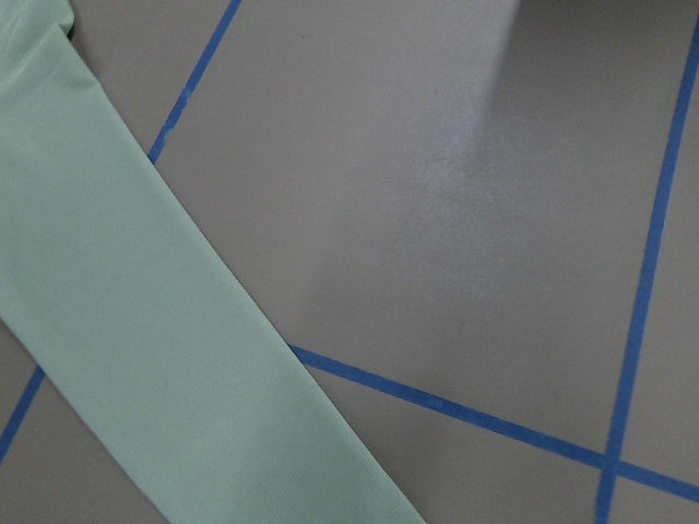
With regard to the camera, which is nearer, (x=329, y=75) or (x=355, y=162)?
(x=355, y=162)

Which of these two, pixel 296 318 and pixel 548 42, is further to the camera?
pixel 548 42

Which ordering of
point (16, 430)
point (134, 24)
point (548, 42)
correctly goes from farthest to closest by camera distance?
point (134, 24)
point (548, 42)
point (16, 430)

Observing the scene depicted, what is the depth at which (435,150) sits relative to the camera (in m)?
0.40

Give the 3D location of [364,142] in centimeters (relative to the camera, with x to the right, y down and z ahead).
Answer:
(1.1, -9.5, 40.6)

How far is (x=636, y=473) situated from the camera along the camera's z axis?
1.037 feet

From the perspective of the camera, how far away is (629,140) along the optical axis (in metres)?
0.39

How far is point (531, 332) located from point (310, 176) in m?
0.20

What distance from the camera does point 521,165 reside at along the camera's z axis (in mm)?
389

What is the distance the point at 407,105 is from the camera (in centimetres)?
41.3

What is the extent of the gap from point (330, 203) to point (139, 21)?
26.1cm

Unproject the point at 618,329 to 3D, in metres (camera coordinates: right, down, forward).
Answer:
(0.183, 0.047, 0.345)

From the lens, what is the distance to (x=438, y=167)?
0.39 meters

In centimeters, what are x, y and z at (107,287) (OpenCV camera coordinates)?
(-18.4, 2.1, 38.1)

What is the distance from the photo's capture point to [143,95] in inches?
17.17

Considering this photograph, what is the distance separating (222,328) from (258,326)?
0.087 feet

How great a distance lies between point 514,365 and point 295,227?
0.19 metres

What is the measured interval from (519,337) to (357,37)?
0.937 feet

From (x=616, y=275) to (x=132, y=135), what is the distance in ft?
1.29

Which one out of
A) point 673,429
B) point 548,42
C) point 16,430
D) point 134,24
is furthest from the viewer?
point 134,24

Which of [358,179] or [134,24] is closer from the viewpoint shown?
[358,179]

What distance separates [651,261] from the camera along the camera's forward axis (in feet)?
1.17

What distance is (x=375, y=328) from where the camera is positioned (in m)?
0.36
